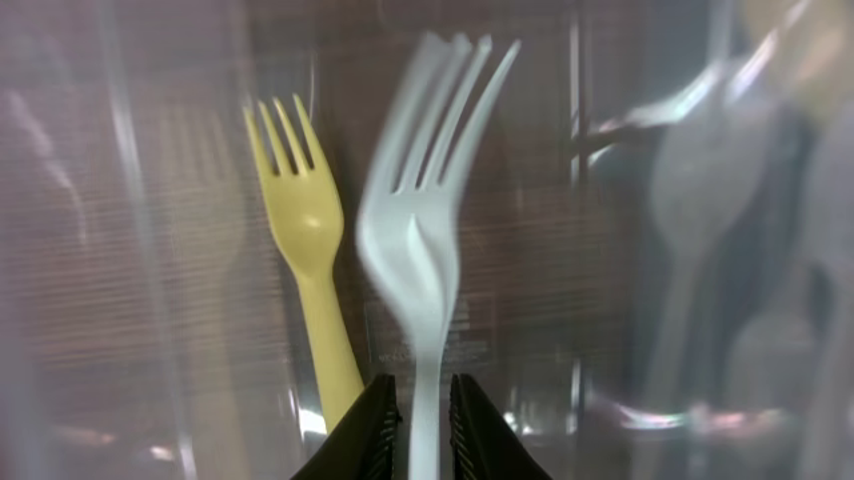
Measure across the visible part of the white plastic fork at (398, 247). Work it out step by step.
Real span ≈ 3.8 cm
Opposite edges: (357, 240), (458, 259)
Span in the image = sqrt((458 - 357)^2 + (259 - 240)^2) = 103 px
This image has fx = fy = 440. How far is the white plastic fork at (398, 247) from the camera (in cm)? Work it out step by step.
Depth = focal length * real span / span in the image = 440 * 3.8 / 103 = 16.2 cm
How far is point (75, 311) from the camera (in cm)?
16.1
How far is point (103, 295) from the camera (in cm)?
16.1
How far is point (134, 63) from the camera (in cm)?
14.7
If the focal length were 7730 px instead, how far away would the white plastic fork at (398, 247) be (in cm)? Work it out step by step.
Depth = focal length * real span / span in the image = 7730 * 3.8 / 103 = 285.2 cm
